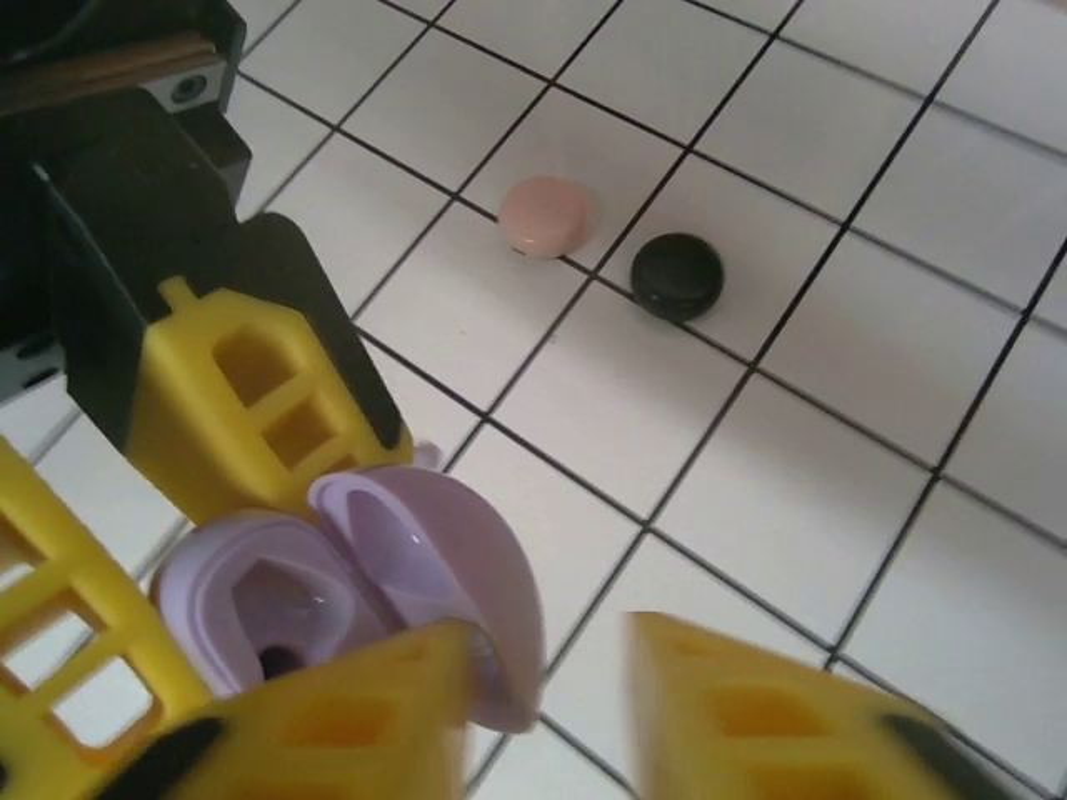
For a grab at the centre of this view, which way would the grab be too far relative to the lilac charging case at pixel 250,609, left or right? right
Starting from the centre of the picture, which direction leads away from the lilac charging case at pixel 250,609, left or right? right
